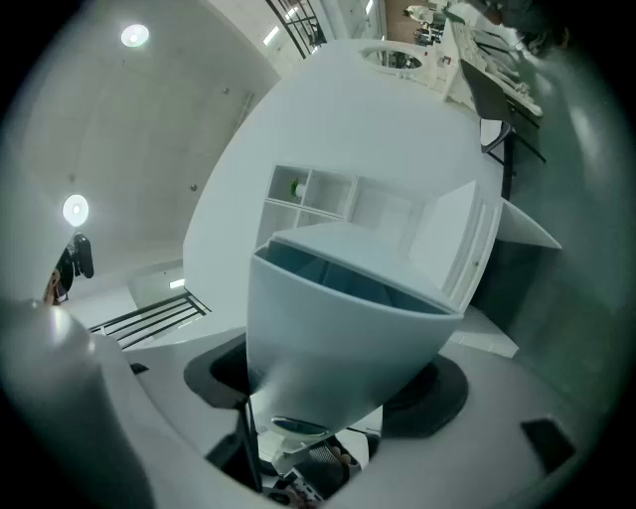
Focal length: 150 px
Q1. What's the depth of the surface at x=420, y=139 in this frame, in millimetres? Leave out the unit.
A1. 832

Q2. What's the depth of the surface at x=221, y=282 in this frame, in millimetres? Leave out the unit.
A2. 1720

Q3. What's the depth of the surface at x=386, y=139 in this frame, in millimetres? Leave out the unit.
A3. 921

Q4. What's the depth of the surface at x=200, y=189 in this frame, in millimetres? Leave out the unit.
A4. 2480

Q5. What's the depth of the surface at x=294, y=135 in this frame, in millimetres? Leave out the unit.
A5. 1152

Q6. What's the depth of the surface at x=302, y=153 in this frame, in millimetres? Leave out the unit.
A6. 1152

